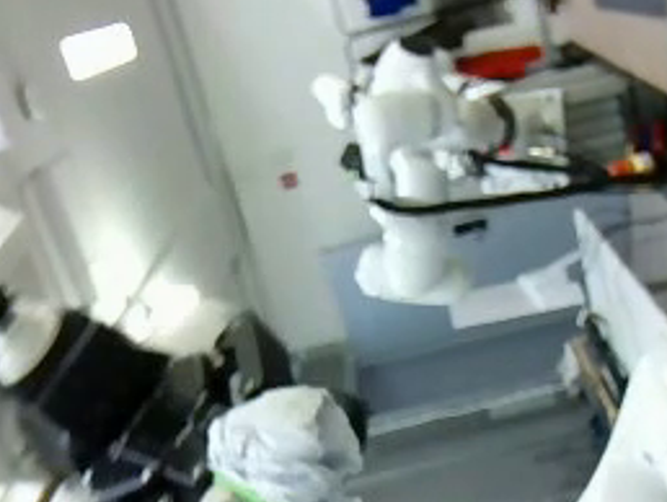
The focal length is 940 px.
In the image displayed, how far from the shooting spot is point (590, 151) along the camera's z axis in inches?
82.70

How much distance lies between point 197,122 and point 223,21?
0.644m

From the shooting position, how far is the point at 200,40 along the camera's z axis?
18.780ft

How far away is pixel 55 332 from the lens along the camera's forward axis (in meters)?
0.413

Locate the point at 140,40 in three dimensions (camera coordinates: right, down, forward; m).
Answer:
(-1.055, -1.169, 5.068)

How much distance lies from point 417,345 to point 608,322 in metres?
2.891

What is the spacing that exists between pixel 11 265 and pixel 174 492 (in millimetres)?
121

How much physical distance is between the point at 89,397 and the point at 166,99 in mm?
4975

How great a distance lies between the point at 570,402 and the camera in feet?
17.546

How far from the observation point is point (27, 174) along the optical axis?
3.269m

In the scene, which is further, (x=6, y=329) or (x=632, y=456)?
(x=632, y=456)

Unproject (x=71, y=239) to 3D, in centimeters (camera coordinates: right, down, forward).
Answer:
(-99.1, -5.5, 349.4)

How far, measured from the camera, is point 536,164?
77.76 inches

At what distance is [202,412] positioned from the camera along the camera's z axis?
1.300 feet

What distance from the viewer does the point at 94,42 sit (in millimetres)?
4324

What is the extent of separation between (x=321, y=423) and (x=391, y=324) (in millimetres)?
5157

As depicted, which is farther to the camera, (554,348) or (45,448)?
(554,348)

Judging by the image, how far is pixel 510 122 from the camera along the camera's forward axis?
2.065 m

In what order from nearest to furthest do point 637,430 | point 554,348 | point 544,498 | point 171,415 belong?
point 171,415 < point 637,430 < point 544,498 < point 554,348

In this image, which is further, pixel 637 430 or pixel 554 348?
pixel 554 348

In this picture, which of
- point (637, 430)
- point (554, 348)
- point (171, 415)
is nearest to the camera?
point (171, 415)

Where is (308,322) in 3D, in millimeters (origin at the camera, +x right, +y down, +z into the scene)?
(-155, 444, 5940)

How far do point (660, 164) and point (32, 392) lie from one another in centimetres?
161.9
